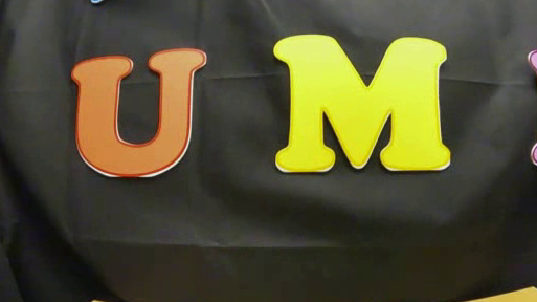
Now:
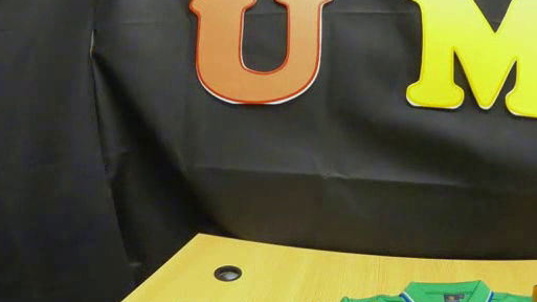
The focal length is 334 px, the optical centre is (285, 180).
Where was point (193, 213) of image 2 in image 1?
[86, 280]
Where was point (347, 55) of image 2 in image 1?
[218, 122]
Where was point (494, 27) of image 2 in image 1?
[367, 81]
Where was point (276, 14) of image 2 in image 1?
[150, 83]
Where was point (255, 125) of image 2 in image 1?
[133, 197]
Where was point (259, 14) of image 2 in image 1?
[134, 83]
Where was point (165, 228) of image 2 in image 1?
[64, 292]
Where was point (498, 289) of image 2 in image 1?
out of view
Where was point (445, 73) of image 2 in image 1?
[314, 136]
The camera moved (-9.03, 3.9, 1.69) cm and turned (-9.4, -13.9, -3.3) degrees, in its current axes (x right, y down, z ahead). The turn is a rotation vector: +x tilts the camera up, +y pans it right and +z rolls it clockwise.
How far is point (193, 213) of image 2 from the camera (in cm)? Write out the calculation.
In image 1: (86, 280)
Lens distortion: too large to triangulate
Estimated depth ~ 75.5 cm
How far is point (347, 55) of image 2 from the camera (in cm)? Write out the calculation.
In image 1: (218, 122)
Lens distortion: too large to triangulate
Estimated depth ~ 58.0 cm
